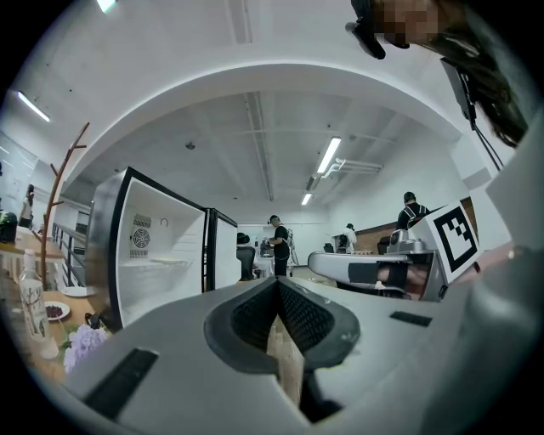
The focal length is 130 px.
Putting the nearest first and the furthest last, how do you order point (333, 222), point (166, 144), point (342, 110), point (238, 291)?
1. point (238, 291)
2. point (342, 110)
3. point (166, 144)
4. point (333, 222)

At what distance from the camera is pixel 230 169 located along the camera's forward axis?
3.629 metres

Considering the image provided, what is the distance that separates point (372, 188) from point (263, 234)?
4.161m

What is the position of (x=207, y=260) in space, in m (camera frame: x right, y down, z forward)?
(-0.306, 0.208, 0.545)

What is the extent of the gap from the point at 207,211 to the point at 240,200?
5.230 metres

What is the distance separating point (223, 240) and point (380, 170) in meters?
3.695

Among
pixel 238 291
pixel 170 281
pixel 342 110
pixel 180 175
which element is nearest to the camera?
pixel 238 291

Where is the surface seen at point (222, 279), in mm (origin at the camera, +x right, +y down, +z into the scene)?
(-266, 331, 606)

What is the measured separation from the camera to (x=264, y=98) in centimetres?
169.1

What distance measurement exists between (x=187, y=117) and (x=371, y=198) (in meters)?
4.693

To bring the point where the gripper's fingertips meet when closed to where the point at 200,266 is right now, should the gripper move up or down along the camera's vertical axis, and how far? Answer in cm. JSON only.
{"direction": "down", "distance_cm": 17.8}

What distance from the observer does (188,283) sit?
50.2 cm

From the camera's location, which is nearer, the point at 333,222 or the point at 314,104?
the point at 314,104

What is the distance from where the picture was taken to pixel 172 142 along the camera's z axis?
2361mm

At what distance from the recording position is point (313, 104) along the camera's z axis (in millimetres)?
1785

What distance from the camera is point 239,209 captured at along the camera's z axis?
5534mm

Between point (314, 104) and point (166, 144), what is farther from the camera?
point (166, 144)

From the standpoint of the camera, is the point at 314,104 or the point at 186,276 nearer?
the point at 186,276

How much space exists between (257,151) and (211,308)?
3362 millimetres

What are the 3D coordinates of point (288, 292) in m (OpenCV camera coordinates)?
(0.012, 0.060, 0.091)

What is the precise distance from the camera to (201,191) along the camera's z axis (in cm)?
470.5

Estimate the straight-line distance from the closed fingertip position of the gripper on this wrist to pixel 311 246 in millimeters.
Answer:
5485

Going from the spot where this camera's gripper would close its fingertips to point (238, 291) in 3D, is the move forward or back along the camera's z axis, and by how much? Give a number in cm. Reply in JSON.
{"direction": "back", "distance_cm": 2.9}

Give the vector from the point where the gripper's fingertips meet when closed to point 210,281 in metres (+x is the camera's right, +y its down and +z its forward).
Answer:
(-0.299, 0.252, 0.413)

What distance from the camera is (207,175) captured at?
150.69 inches

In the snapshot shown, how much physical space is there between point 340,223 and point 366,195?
5.654ft

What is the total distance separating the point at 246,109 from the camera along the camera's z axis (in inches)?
76.09
